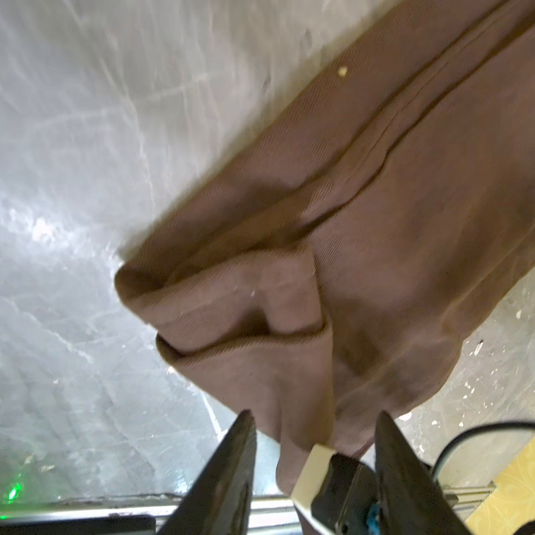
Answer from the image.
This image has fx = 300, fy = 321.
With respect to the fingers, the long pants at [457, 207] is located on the right.
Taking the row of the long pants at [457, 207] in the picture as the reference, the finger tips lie below it.
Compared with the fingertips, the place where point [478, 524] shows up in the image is lower.
